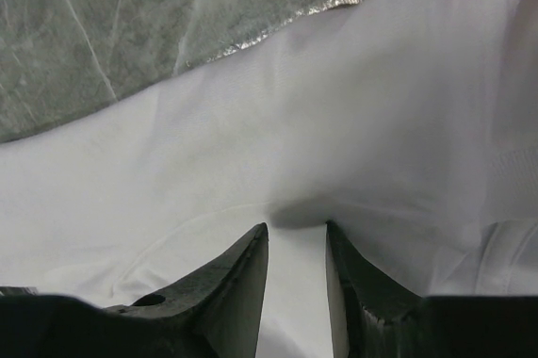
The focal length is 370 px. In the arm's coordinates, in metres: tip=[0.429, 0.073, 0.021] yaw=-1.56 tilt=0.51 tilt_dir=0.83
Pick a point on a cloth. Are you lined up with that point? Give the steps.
Cloth: pixel (330, 114)
Spot straight below the gripper: (301, 226)
Error right in the picture ≈ 0.013 m
Error up in the picture ≈ 0.051 m
Picture right, in the arm's axes = (cos(yaw), sin(yaw)) = (cos(-1.56), sin(-1.56)) = (0.011, -1.000)
Picture up, in the arm's axes = (-sin(yaw), cos(yaw)) = (1.000, 0.011)
Move = error right × picture right + error up × picture up = 0.013 × (0.011, -1.000) + 0.051 × (1.000, 0.011) = (0.051, -0.012) m
Target = tip + move = (0.429, 0.073) + (0.051, -0.012) = (0.480, 0.061) m
Distance to move = √(0.051² + (-0.012)²) = 0.052 m
Lined up (within 0.02 m)? 0.052 ≥ 0.02, so no
